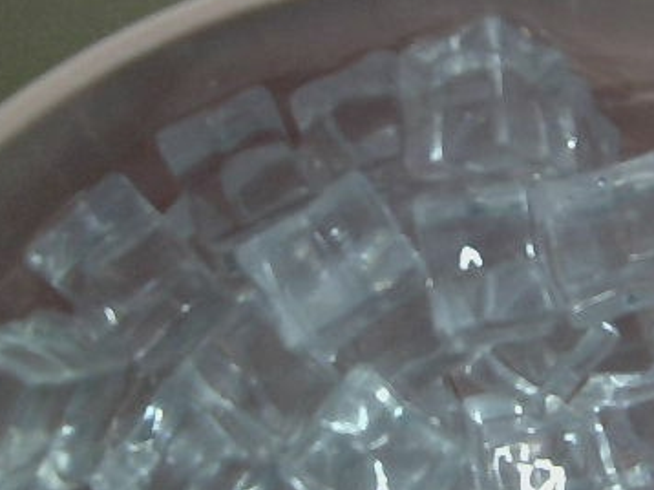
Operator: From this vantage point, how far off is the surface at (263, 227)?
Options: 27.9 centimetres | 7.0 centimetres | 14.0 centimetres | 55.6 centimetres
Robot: 14.0 centimetres
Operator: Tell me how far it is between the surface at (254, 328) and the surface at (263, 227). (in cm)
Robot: 1.9 centimetres
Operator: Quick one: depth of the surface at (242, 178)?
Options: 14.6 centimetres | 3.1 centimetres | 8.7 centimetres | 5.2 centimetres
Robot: 14.6 centimetres
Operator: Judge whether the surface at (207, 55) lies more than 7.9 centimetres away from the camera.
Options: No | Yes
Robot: Yes
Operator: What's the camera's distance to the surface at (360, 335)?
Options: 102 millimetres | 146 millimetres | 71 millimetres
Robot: 146 millimetres
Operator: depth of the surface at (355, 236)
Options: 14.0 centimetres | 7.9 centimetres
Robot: 14.0 centimetres
